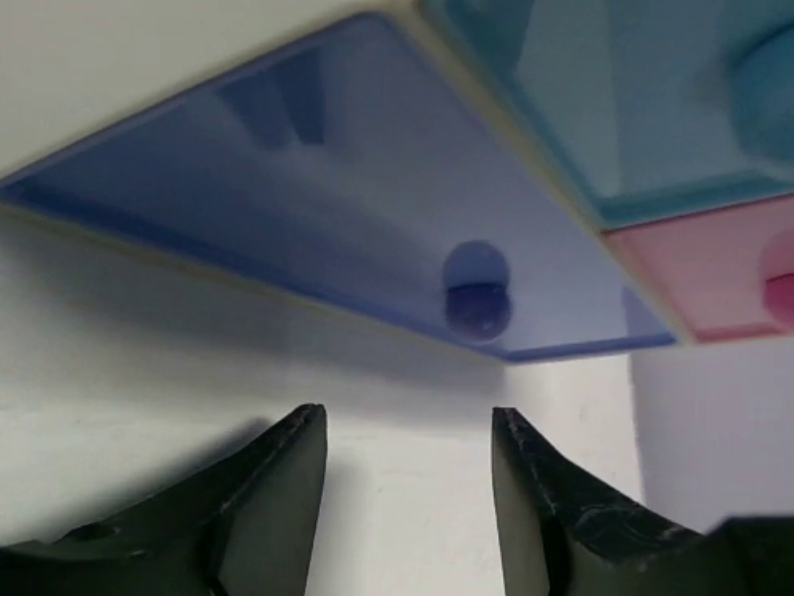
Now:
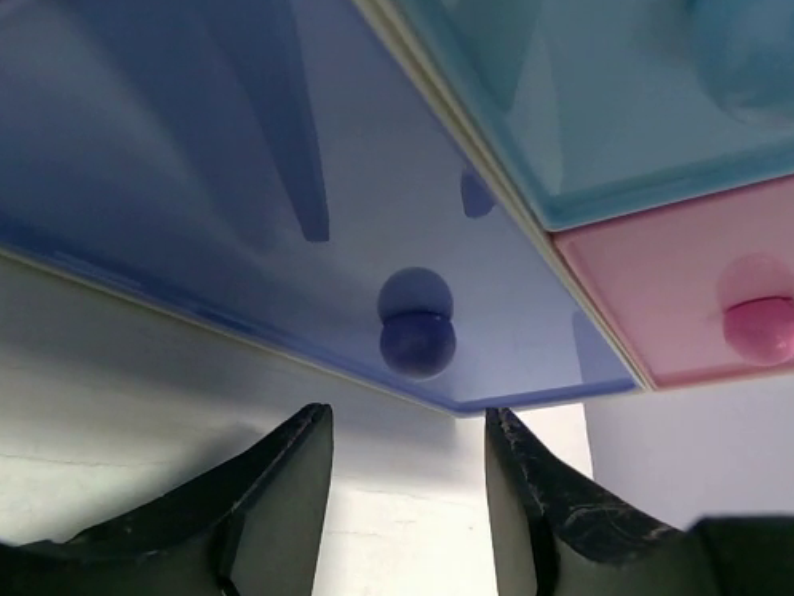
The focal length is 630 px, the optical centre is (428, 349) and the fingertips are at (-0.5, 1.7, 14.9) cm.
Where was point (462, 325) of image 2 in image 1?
[519, 289]
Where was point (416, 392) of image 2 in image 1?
[472, 346]
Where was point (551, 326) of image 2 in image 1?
[603, 289]
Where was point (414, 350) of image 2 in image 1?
[474, 318]
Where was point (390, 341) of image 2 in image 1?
[453, 309]
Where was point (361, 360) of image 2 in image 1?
[423, 319]
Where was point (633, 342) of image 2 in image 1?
[677, 307]
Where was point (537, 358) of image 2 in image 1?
[588, 314]
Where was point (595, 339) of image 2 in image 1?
[641, 304]
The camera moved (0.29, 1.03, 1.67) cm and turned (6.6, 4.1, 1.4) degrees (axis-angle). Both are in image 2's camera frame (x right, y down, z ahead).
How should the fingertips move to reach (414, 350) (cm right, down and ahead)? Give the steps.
Same point in image 1: (474, 318)
Lens distortion: small
With the camera's turn undone = (474, 318) rotated by (-6.6, -4.1, -1.4) degrees = (429, 390)
Disparity in y = 390 - 350 = 40 px
Pixels from centre = 390 - 349 = 41 px
Depth = (focal length × move down - pixels from centre × move ahead) / disparity = (630 × 1.03 - 41 × 1.67) / 40 = (648.9 - 68.47) / 40 = 580.43 / 40 = 14.5 cm
Right of the camera = (x - centre x) × depth / focal length = (414 - 428) × 14.5 / 630 = -0.3 cm
Down from the camera = (y - centre y) × depth / focal length = (350 - 349) × 14.5 / 630 = 0.0 cm
From the fingertips = (right, down, depth) - fingertips = (-0.3, 0.0, 14.5) - (-0.5, 1.7, 14.9) = (0.2, -1.7, -0.4) cm
Between the fingers? maybe
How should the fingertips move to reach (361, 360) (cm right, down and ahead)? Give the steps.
Same point in image 1: (423, 319)
Lens distortion: small
With the camera's turn undone = (423, 319) rotated by (-6.6, -4.1, -1.4) degrees = (378, 392)
Disparity in y = 392 - 360 = 32 px
Pixels from centre = 392 - 349 = 43 px
Depth = (focal length × move down - pixels from centre × move ahead) / disparity = (630 × 1.03 - 43 × 1.67) / 32 = (648.9 - 71.81) / 32 = 577.09 / 32 = 18.0 cm
Right of the camera = (x - centre x) × depth / focal length = (361 - 428) × 18.0 / 630 = -1.9 cm
Down from the camera = (y - centre y) × depth / focal length = (360 - 349) × 18.0 / 630 = 0.3 cm
From the fingertips = (right, down, depth) - fingertips = (-1.9, 0.3, 18.0) - (-0.5, 1.7, 14.9) = (-1.4, -1.4, 3.1) cm
Between the fingers? no
